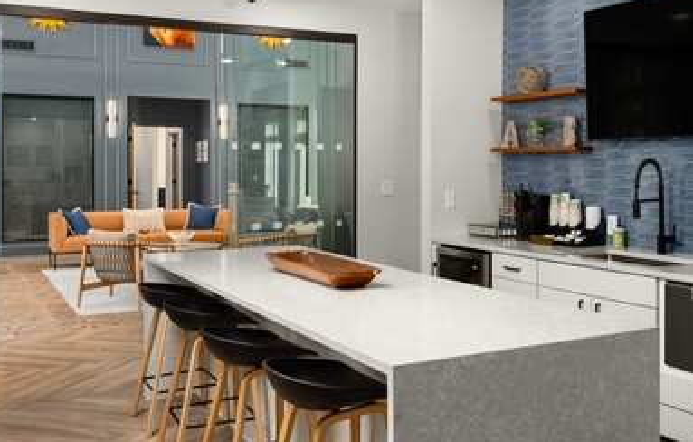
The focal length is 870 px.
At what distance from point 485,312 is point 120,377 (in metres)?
3.30

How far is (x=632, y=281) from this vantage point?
13.4 feet

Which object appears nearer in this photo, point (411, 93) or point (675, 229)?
point (675, 229)

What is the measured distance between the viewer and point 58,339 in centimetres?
666

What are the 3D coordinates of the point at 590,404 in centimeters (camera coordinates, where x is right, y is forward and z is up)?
(66, 230, -50)

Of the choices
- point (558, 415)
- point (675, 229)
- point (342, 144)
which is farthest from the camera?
point (342, 144)

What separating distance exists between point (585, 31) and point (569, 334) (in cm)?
331

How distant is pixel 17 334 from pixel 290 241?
2.19 m

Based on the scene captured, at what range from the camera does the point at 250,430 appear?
4046 millimetres

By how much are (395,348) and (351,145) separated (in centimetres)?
495

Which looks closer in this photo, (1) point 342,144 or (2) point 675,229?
(2) point 675,229

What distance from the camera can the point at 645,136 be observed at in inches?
188

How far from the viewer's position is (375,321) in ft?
8.41

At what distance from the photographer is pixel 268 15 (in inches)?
264

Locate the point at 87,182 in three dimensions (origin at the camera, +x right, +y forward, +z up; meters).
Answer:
(-3.60, 12.53, 0.54)

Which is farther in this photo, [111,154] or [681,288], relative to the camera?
[111,154]

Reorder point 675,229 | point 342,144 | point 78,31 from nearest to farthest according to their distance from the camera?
point 675,229
point 342,144
point 78,31

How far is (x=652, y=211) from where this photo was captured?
487 cm

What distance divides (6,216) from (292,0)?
23.1 feet

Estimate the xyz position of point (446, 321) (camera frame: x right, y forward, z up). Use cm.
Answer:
(30, 257, -30)

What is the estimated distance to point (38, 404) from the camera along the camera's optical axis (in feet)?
15.7

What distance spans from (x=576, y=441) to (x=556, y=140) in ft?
11.8

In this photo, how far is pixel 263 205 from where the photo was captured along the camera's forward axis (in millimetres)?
6953
